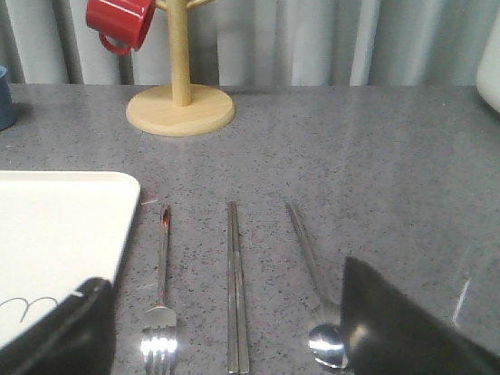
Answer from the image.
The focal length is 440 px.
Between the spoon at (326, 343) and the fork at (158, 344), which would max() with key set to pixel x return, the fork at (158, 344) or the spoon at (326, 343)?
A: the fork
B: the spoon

B

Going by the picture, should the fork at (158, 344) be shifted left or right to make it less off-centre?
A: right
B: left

A

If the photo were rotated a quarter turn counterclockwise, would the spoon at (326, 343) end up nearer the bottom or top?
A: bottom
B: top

B

